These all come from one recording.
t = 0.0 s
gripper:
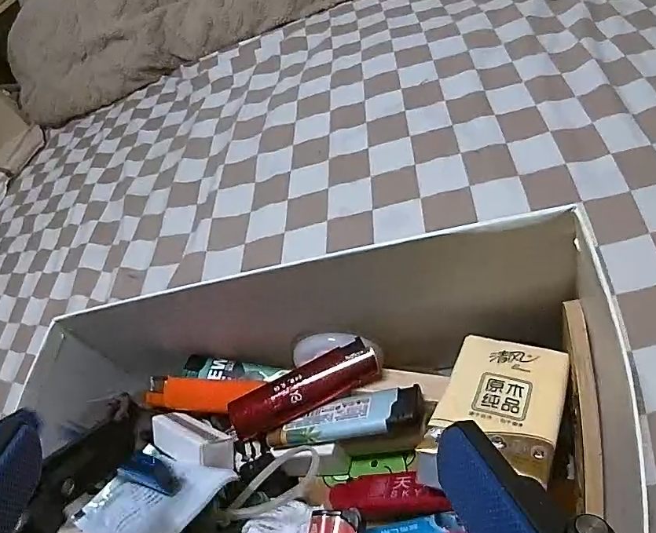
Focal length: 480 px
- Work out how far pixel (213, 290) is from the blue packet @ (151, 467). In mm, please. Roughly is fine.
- Approximately 97mm
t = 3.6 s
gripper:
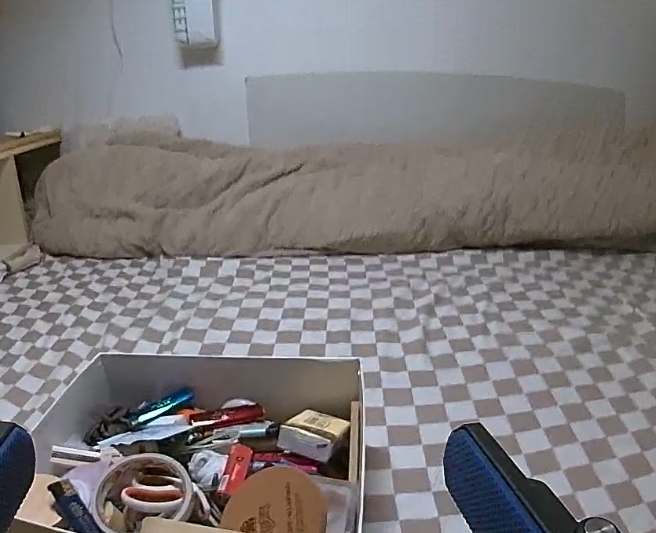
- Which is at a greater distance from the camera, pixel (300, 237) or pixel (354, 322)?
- Pixel (300, 237)
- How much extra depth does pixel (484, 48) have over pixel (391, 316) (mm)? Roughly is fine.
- Approximately 412mm
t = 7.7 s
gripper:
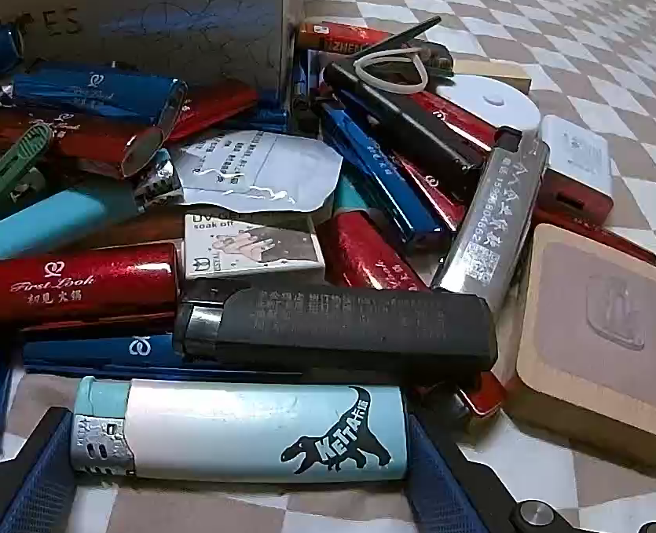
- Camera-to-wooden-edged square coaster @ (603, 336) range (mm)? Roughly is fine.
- Approximately 129mm
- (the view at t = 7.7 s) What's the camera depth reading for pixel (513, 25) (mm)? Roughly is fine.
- Approximately 343mm
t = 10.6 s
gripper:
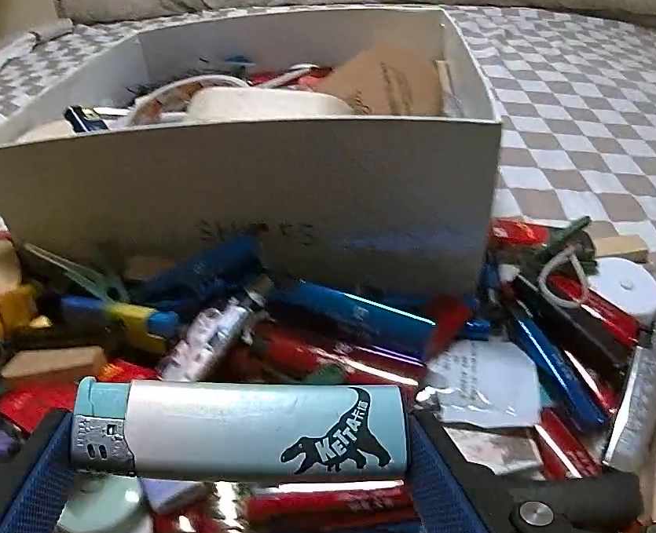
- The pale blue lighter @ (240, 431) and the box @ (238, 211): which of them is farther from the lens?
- The box
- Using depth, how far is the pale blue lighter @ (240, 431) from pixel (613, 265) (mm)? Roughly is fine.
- Approximately 267mm
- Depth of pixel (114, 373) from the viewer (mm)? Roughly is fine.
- Approximately 209mm
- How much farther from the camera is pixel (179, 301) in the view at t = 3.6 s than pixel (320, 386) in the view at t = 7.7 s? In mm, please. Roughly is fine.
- 782mm
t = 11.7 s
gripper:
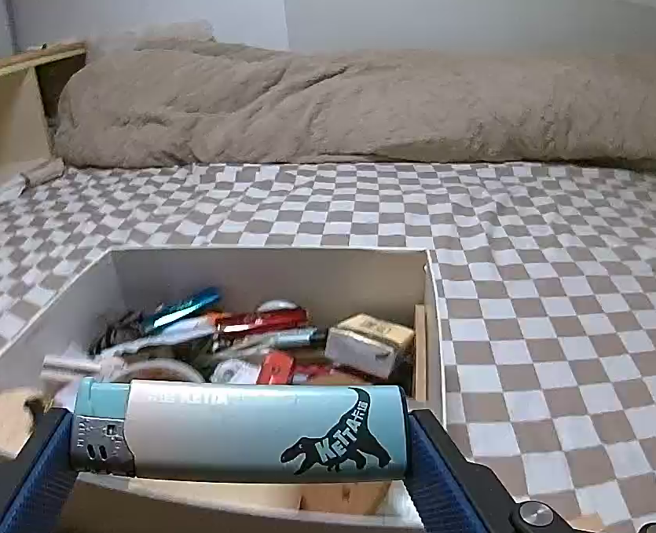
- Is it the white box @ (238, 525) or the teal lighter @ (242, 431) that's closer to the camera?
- The teal lighter
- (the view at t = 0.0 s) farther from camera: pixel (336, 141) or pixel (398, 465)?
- Pixel (336, 141)
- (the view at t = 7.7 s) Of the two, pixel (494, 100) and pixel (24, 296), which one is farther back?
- Pixel (494, 100)
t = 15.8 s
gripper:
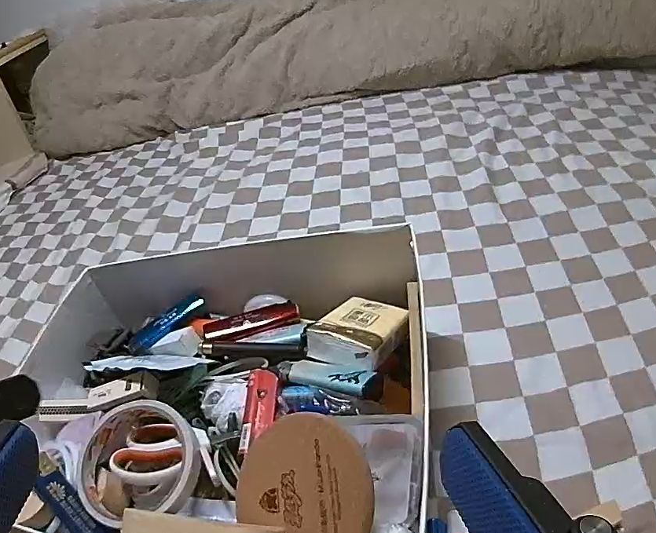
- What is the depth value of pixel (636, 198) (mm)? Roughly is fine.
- Approximately 508mm
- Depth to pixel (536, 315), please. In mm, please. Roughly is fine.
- Approximately 419mm
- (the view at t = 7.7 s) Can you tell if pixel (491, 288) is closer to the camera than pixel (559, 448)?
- No
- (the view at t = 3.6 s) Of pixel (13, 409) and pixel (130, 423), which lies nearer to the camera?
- Pixel (130, 423)
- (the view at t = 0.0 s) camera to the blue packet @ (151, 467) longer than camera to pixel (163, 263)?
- No
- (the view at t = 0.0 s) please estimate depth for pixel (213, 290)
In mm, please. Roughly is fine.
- Approximately 242mm
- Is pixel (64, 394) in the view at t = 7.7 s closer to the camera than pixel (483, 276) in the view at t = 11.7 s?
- Yes
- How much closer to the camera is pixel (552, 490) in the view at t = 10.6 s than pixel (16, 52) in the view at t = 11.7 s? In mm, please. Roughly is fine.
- 1062mm
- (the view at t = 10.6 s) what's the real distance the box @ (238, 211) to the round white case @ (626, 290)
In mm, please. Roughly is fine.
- Approximately 233mm
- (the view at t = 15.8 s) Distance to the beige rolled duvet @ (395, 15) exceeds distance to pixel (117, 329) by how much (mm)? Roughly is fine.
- Approximately 456mm
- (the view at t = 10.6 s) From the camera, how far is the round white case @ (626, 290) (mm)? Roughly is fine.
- Approximately 255mm
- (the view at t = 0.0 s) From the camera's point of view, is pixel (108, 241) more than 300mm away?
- Yes
